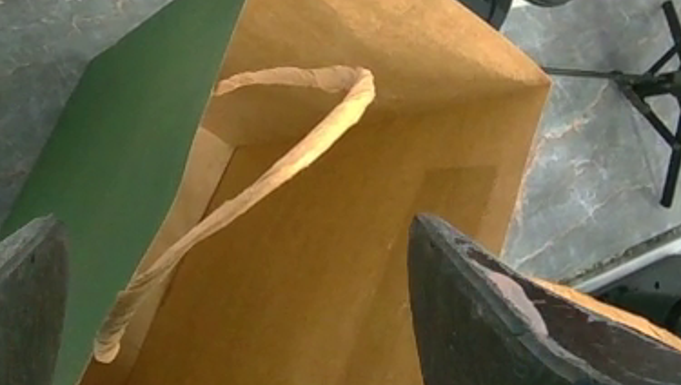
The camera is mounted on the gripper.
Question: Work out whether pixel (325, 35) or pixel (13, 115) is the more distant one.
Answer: Pixel (13, 115).

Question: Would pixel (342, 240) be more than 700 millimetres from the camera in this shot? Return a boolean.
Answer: False

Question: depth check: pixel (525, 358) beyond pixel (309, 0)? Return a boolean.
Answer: False

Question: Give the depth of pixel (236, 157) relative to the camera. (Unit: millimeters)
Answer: 466 millimetres.

